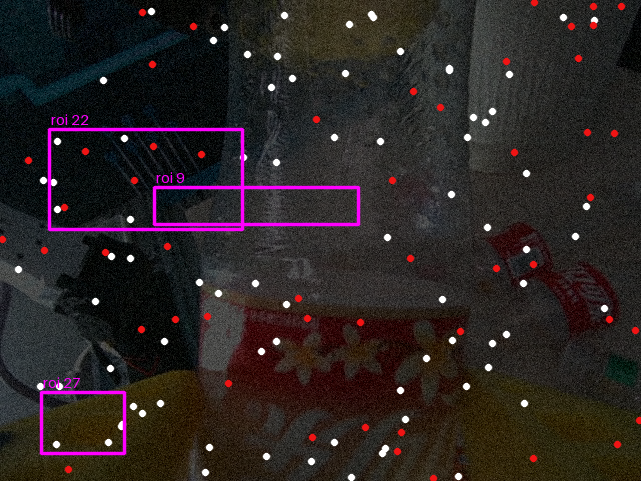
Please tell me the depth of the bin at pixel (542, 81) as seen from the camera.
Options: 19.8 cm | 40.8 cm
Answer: 40.8 cm
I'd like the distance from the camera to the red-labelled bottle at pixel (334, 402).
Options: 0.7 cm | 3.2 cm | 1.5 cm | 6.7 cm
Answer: 6.7 cm
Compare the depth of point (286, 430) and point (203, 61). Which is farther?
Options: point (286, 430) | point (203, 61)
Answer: point (203, 61)
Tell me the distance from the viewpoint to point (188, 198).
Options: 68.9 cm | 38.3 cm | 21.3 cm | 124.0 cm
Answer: 68.9 cm
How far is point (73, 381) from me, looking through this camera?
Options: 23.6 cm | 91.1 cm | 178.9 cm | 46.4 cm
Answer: 46.4 cm
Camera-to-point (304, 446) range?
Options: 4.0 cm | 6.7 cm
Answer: 6.7 cm
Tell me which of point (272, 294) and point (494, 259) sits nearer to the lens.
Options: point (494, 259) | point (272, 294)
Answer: point (272, 294)
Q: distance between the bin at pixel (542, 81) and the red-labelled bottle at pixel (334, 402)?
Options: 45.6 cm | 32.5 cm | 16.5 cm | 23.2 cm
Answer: 45.6 cm
